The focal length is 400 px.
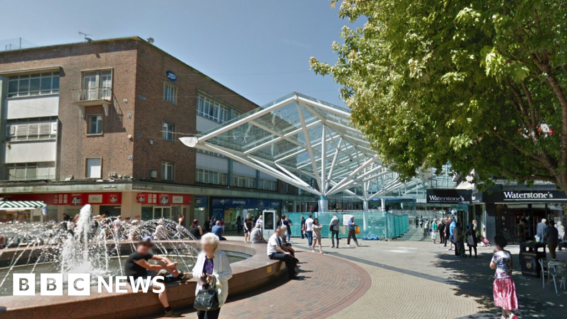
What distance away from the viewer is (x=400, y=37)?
7.66 m

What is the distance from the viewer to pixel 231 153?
30.7 m

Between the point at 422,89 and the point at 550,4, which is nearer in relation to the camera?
the point at 550,4

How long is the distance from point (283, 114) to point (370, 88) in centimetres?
1593

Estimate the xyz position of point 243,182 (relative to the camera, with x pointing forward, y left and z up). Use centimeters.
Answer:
(4450, 437, -253)

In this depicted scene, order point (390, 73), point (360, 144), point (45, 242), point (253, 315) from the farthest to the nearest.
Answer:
1. point (360, 144)
2. point (45, 242)
3. point (390, 73)
4. point (253, 315)

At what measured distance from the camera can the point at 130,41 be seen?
28484 mm

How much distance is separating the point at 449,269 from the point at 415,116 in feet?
20.3

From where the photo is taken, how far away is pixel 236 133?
28.4m

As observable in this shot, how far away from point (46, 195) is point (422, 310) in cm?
2957

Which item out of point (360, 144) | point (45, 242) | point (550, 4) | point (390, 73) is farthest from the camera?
point (360, 144)

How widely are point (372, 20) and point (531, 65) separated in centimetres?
556

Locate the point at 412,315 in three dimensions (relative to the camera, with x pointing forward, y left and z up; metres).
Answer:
(7.48, -2.39, -2.90)

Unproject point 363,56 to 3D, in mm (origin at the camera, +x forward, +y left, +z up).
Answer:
(12250, -2430, 3136)

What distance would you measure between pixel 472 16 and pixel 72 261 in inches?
508

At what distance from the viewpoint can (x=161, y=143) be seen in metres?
30.5

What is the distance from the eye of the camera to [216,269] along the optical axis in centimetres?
526

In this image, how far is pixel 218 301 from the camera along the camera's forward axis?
5.09 m

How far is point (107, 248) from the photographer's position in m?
14.8

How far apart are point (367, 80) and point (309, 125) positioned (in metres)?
16.7

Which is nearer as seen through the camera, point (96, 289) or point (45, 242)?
point (96, 289)

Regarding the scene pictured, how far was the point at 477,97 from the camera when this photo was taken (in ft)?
25.3

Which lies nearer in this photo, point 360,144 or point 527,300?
point 527,300
